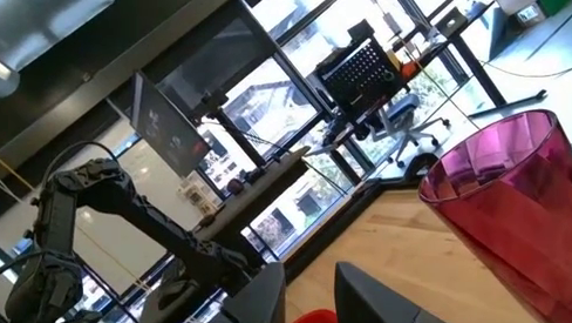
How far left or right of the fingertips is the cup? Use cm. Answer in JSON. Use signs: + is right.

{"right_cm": 13.4}

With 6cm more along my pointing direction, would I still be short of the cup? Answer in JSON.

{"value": true}

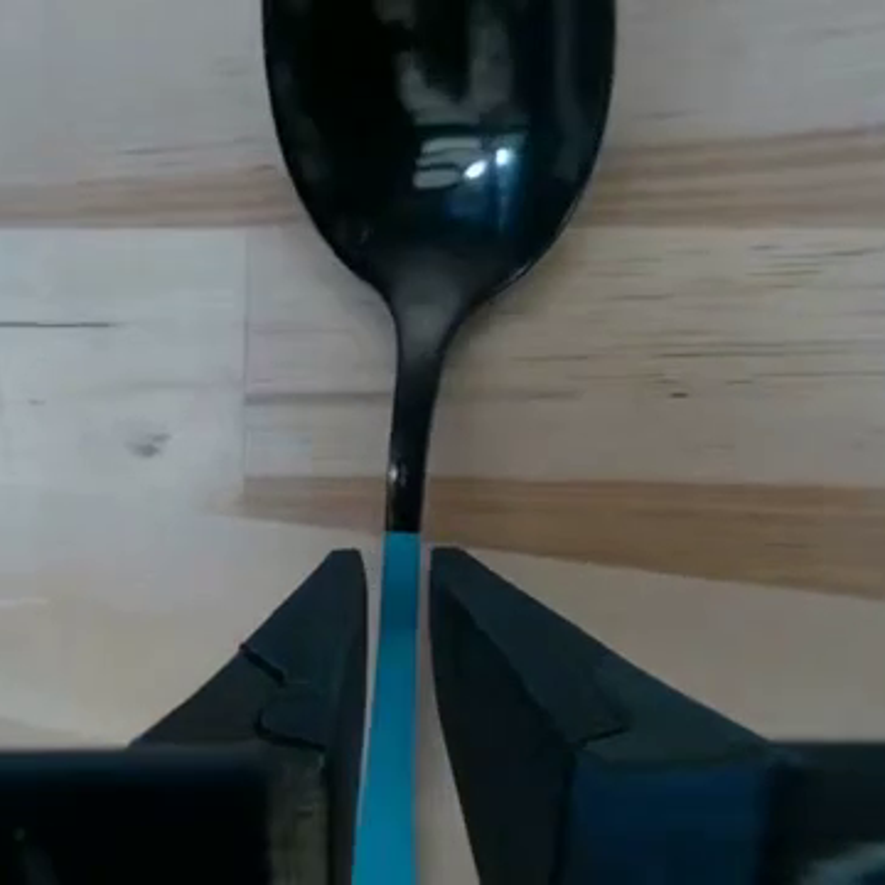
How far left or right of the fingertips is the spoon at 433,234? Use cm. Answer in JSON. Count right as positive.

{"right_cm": 0.3}

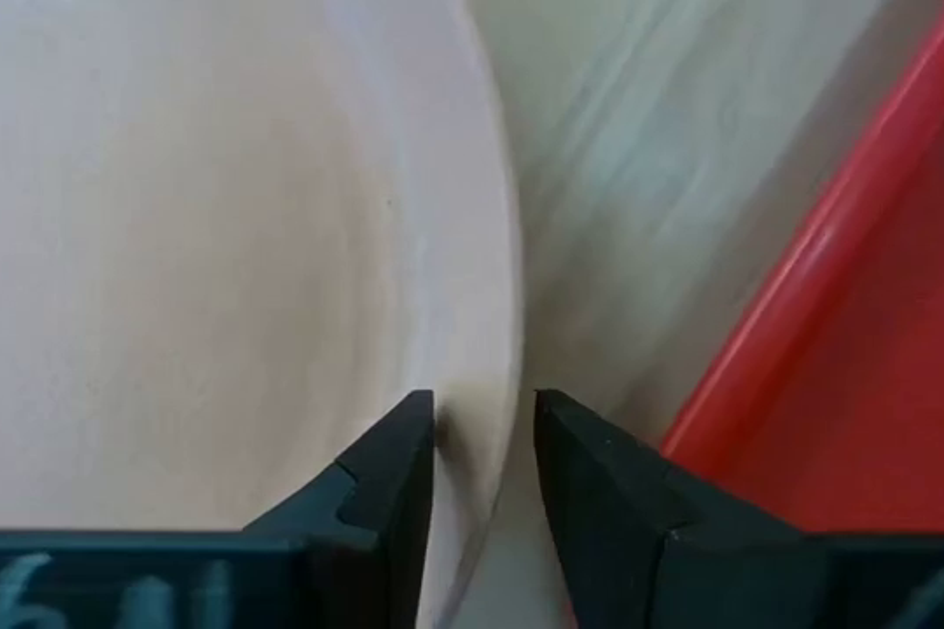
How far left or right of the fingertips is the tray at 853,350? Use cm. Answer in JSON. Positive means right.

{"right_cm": 7.7}

